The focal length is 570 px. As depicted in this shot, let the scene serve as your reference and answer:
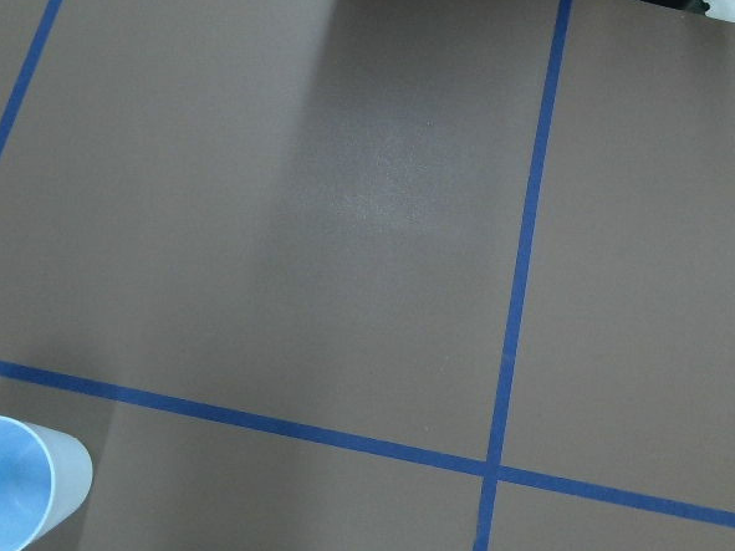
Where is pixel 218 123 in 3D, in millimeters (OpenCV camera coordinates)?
(-113, -115, 434)

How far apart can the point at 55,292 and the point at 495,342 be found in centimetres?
31.3

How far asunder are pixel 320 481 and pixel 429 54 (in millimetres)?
335

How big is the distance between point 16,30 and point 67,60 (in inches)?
1.91

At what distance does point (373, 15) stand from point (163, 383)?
0.328 meters

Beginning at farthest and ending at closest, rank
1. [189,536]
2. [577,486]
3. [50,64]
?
[50,64] > [577,486] > [189,536]

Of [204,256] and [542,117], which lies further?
[542,117]

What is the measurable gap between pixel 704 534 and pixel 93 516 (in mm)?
411

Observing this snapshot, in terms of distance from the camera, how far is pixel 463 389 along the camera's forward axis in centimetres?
40.3

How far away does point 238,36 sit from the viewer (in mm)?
452

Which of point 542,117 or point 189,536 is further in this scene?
point 542,117

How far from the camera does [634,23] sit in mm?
482

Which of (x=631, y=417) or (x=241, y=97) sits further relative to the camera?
(x=241, y=97)

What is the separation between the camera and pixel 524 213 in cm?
43.7

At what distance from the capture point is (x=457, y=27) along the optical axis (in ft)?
1.538

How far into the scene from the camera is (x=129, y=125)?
429mm

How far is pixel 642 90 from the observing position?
0.468 m

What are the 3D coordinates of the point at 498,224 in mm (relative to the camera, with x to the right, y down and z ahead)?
(98, -38, 433)

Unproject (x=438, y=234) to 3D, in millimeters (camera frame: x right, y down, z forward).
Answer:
(53, -30, 428)

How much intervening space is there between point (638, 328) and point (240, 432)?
29.4 centimetres

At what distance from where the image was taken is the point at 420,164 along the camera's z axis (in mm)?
439

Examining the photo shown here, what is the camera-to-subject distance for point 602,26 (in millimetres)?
479

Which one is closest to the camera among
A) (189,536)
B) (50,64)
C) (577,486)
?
(189,536)
